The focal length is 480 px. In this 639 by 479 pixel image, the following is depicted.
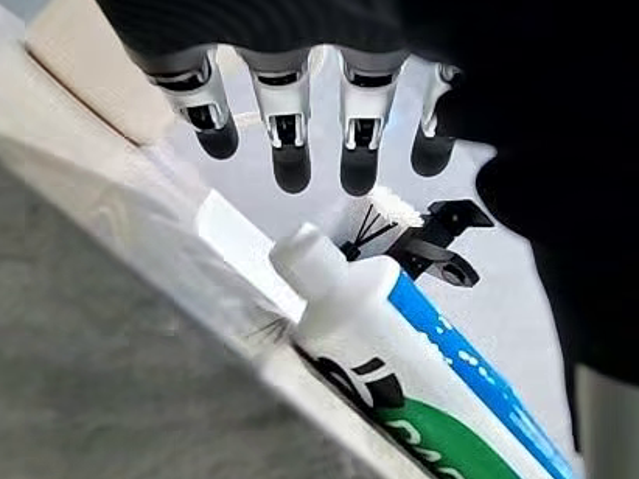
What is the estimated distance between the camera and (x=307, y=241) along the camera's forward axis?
0.502ft

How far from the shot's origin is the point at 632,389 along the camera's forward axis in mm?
64

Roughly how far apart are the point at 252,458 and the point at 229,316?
37 mm

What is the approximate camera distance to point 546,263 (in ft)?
0.212

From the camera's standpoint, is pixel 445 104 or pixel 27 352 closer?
pixel 445 104

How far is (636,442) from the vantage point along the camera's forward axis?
0.226 feet

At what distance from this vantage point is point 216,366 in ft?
0.394

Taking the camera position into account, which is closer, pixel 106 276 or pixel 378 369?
pixel 106 276

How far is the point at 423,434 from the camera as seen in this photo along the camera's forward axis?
0.512 ft

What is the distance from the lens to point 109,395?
11.5 cm

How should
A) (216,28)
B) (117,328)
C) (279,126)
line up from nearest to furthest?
(216,28)
(117,328)
(279,126)

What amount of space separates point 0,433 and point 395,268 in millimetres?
107

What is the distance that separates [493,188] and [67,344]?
0.097 m

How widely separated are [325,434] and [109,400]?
5.5cm

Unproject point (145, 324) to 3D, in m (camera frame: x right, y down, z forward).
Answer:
(-0.041, 0.020, 0.115)

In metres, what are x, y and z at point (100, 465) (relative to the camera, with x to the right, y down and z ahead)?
(-0.052, 0.054, 0.116)

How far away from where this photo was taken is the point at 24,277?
0.107m

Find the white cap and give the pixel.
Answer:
[310, 258]
